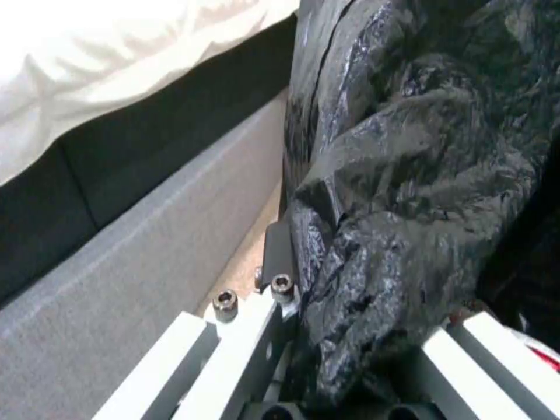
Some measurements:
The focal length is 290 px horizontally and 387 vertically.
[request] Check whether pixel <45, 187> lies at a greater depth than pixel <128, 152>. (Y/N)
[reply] N
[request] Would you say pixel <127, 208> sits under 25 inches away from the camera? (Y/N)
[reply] Y
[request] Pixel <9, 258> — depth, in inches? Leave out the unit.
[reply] 12.5
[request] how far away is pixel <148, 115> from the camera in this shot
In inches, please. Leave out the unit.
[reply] 16.8
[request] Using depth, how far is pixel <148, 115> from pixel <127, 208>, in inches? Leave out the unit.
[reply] 4.3
